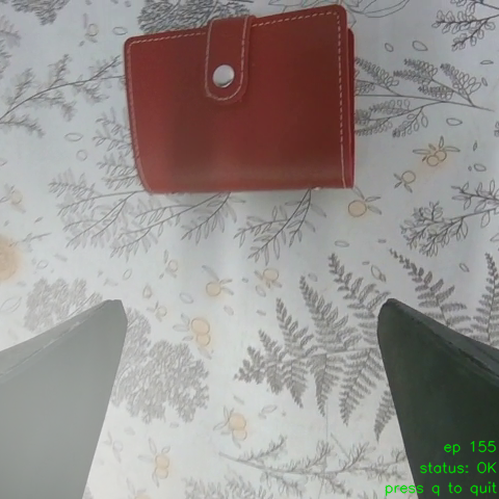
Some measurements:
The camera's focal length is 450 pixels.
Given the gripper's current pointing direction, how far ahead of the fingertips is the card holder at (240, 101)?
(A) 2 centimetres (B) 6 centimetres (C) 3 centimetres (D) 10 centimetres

D

